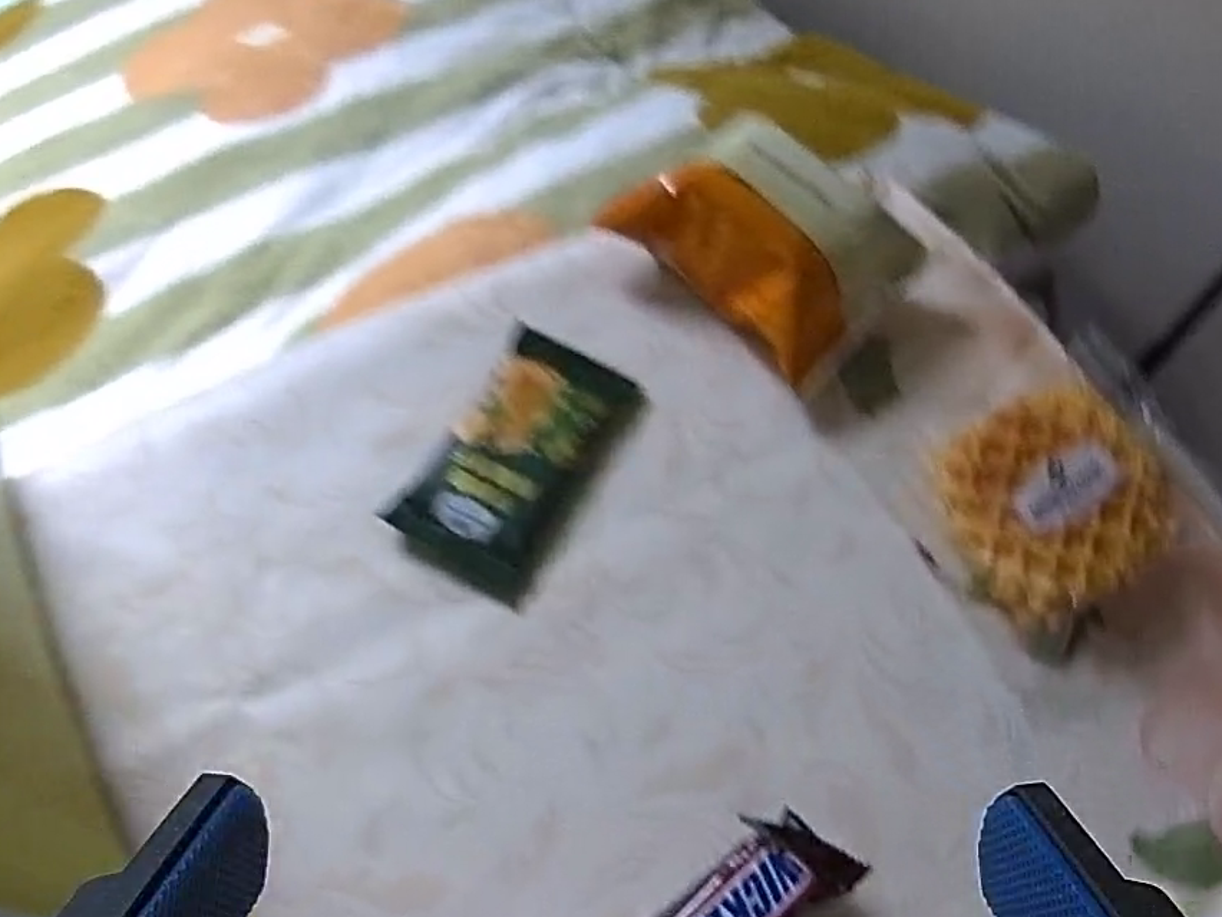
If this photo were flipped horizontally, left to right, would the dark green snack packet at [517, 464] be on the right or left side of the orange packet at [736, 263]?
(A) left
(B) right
(B) right
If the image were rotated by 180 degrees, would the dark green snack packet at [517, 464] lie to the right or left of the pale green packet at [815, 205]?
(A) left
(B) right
(B) right
